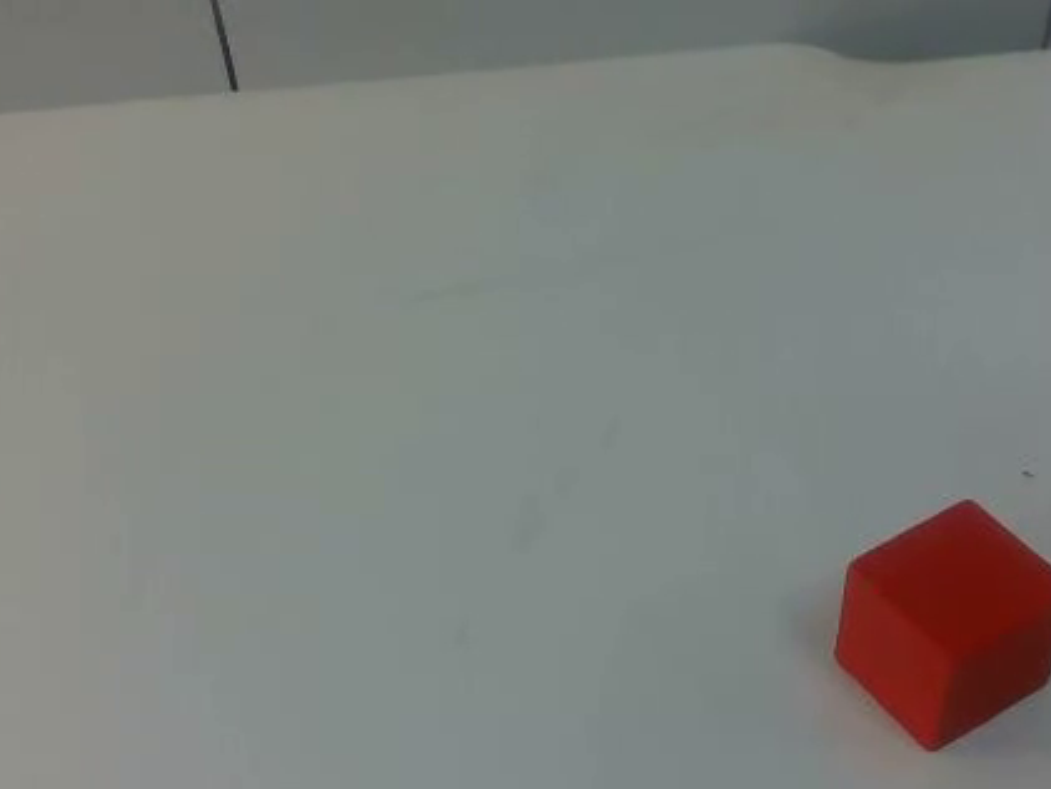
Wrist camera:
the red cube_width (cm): 6.5
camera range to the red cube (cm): 45.2
